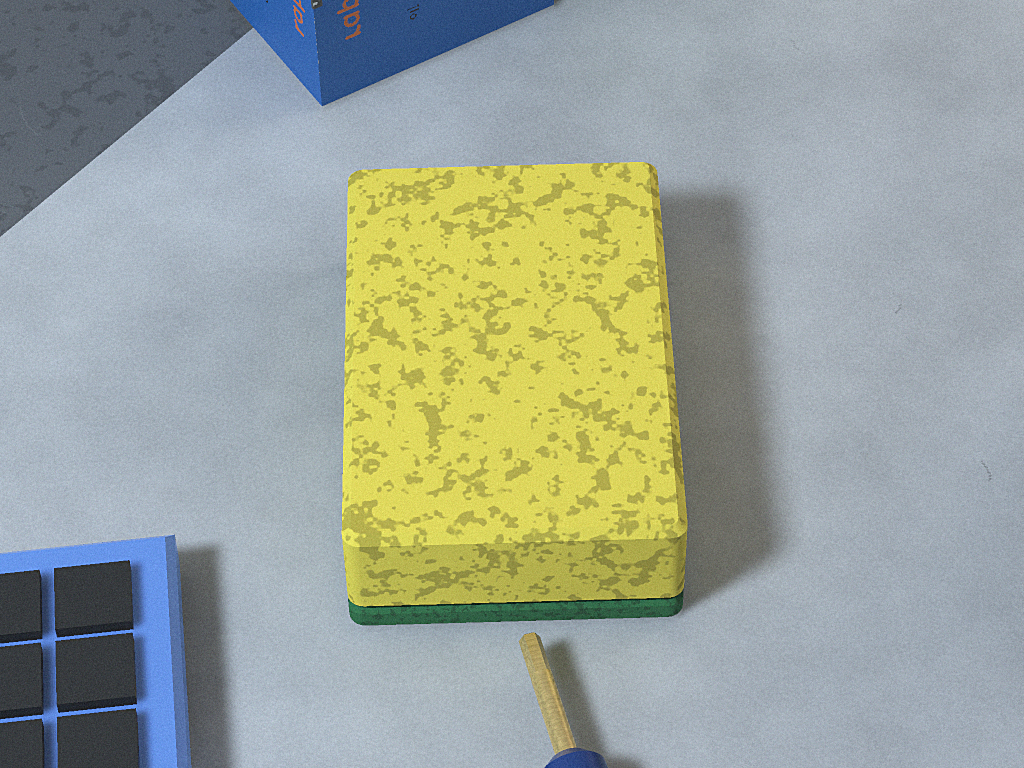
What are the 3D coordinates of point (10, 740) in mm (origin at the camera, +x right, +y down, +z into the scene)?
(-101, 72, 556)

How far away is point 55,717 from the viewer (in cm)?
56.3

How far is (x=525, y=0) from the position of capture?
0.716m

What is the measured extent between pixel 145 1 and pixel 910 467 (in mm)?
246

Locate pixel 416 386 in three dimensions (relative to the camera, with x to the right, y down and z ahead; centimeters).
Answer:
(-2.1, 0.1, 59.8)

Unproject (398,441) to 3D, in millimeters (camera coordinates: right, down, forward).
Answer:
(-24, 12, 588)

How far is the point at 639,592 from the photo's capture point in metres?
0.587

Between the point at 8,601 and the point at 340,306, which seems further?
the point at 340,306

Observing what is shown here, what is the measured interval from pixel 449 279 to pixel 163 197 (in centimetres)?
9.7

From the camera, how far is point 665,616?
594 mm

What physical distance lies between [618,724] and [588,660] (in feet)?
0.057

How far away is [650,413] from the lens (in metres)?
0.592

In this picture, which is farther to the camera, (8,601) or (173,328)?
(173,328)

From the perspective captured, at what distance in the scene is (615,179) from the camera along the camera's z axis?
63.9 centimetres

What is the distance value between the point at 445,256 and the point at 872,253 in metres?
0.110

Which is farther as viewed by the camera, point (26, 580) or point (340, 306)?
point (340, 306)

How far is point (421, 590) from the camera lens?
1.917 feet

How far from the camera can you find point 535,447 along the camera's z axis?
587 millimetres

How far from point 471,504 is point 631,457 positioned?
0.118 feet

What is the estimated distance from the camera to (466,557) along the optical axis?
0.576m

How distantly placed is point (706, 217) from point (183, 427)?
0.139 metres
